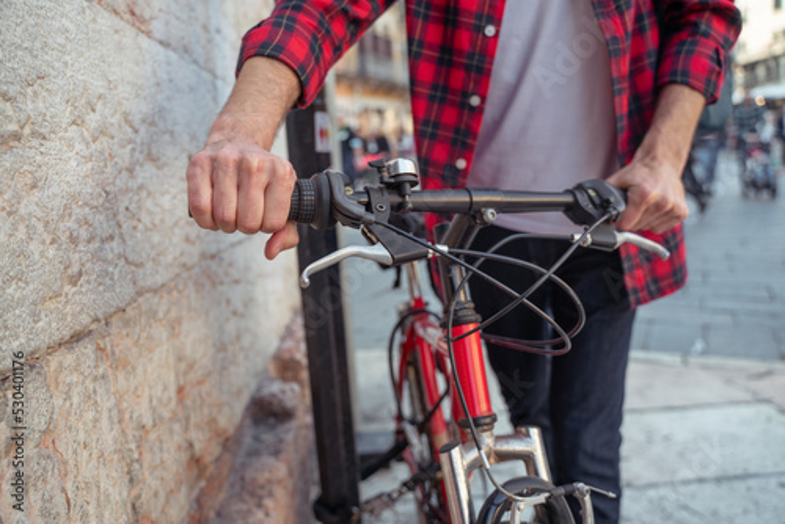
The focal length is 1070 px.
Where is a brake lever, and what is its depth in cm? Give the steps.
Location: (619, 237)
Opposite edges: (575, 234), (669, 251)
Span in pixels = √((669 - 575)² + (251 - 234)²) = 96 px
Actual span ≈ 12.0 cm
Depth = focal length · actual span / span in pixels = 1070 · 12.0 / 96 = 133.8 cm
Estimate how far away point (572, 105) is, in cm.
167.2
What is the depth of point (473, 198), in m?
1.297
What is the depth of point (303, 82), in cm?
136.6
